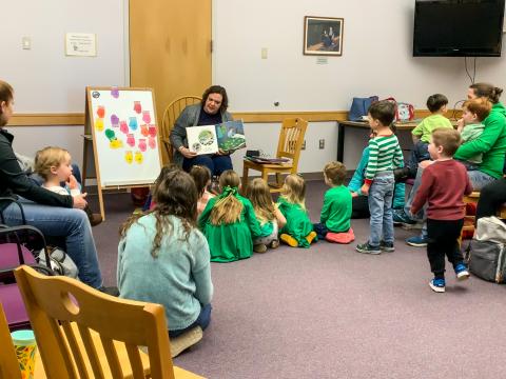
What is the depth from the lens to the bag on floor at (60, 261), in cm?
267.8
